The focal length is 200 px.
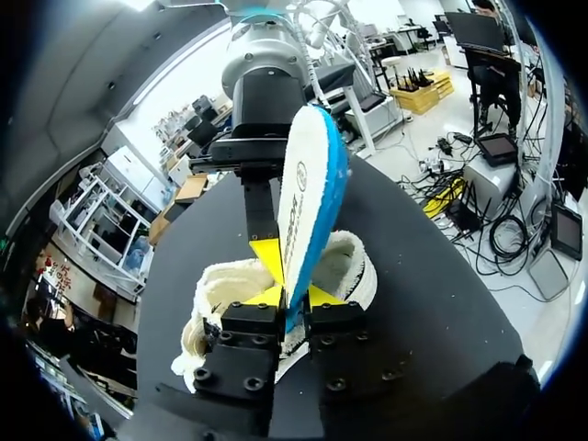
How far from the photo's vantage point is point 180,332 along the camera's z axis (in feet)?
0.845

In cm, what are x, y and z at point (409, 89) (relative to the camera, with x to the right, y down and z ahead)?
(112.9, -125.7, 138.7)

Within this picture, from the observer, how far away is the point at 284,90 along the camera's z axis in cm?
14.7

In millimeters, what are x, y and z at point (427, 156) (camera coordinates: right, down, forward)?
(965, -432, 1140)

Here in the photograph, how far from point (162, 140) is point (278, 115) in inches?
206.49

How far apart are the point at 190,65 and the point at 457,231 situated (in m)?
5.131

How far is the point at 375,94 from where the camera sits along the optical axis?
1395 mm

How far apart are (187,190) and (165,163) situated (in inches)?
139.49

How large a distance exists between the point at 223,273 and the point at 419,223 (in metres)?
0.200

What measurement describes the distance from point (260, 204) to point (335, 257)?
79 millimetres

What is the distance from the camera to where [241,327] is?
0.252ft

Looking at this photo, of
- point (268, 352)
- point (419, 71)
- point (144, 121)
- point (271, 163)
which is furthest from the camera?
point (144, 121)

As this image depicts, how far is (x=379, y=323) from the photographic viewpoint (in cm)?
14.4

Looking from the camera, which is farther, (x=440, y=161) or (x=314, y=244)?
(x=440, y=161)

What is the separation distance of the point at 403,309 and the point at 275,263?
123 millimetres

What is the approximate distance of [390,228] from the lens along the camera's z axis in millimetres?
200

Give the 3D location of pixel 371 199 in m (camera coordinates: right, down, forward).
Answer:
(0.098, -0.020, 0.239)

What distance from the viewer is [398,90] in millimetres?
1472

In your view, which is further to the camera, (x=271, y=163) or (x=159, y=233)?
(x=159, y=233)

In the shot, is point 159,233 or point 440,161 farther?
point 159,233

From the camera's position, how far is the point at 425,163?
1.055 meters

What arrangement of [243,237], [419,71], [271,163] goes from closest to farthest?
1. [271,163]
2. [243,237]
3. [419,71]

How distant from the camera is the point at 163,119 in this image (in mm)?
3481
